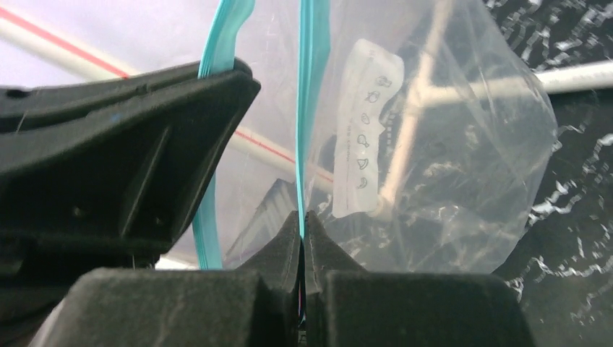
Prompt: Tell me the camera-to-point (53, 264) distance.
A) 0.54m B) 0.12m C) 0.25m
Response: B

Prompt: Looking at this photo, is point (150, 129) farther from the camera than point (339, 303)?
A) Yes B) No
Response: A

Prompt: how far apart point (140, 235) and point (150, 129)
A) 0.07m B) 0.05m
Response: B

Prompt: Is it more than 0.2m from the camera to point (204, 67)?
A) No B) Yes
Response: A

